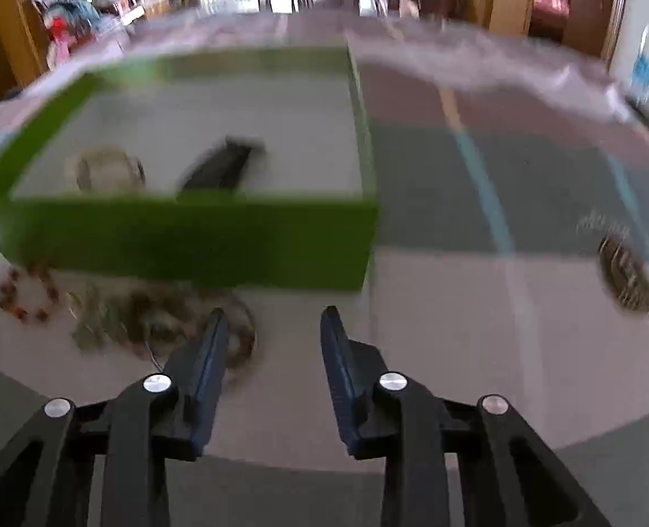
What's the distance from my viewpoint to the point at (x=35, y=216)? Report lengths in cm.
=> Maybe 14.5 cm.
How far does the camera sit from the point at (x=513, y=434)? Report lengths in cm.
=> Close to 6.3 cm.
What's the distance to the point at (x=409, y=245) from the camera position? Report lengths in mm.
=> Maybe 225 mm.
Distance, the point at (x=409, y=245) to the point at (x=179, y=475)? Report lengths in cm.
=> Straight line: 19.1 cm.
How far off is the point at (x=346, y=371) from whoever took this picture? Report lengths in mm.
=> Around 89 mm.
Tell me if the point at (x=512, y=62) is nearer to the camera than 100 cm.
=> yes
